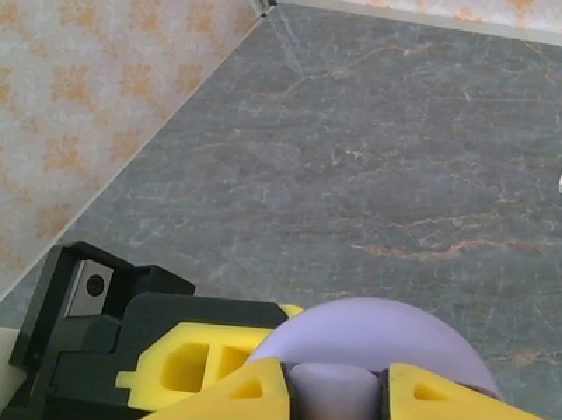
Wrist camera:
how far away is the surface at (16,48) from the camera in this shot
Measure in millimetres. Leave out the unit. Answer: 676
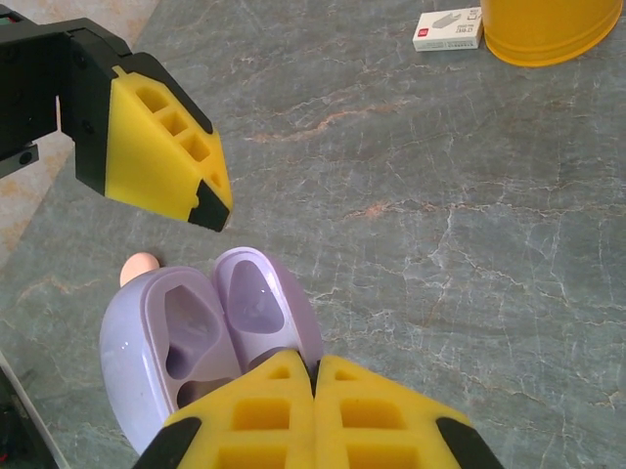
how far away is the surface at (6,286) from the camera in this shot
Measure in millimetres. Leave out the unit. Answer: 566
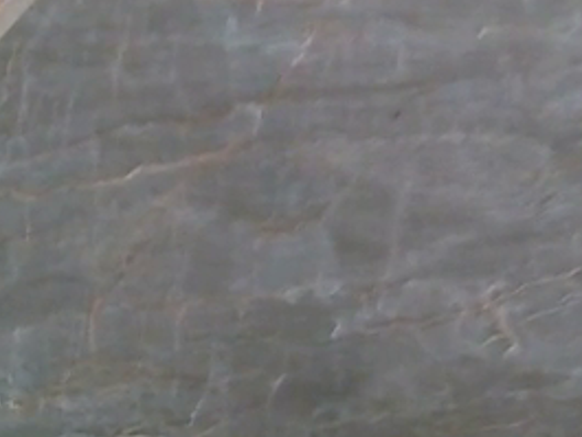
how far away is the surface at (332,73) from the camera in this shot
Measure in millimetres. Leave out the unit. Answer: 313
